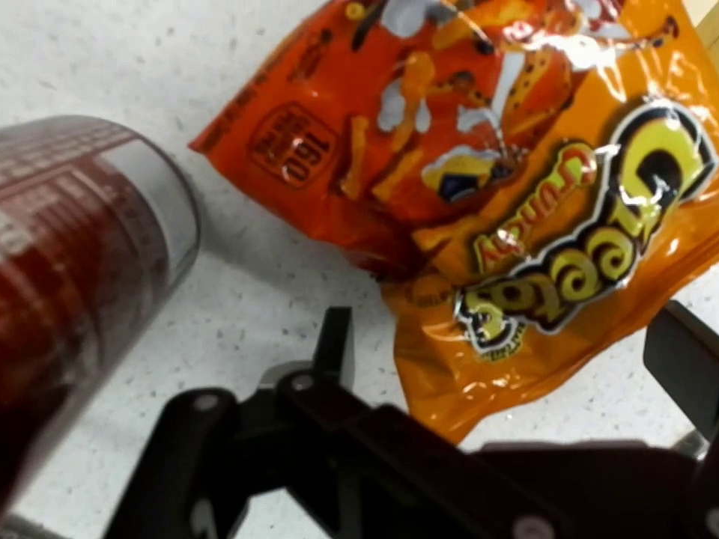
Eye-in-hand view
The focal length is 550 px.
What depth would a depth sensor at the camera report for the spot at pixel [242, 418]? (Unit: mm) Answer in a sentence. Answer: The image puts the spot at pixel [242, 418] at a depth of 112 mm.
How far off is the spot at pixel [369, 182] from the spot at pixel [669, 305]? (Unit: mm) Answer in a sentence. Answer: The 3D distance between the spot at pixel [669, 305] and the spot at pixel [369, 182] comes to 88 mm.
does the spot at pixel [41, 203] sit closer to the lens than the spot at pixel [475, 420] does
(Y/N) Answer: Y.
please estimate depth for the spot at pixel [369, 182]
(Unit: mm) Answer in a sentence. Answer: Looking through the camera, the spot at pixel [369, 182] is about 124 mm away.
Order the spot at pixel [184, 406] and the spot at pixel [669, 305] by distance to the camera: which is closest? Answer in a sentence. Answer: Of the spot at pixel [669, 305] and the spot at pixel [184, 406], the one nearer the lens is the spot at pixel [184, 406].
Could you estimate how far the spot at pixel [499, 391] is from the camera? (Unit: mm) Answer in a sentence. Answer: The image puts the spot at pixel [499, 391] at a depth of 143 mm.
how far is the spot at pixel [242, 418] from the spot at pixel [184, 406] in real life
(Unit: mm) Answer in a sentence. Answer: distance from the spot at pixel [184, 406] to the spot at pixel [242, 418] is roughly 12 mm
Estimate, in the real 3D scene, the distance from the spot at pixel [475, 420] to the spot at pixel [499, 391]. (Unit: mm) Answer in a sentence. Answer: A string stretched from the spot at pixel [475, 420] to the spot at pixel [499, 391] would measure 11 mm.
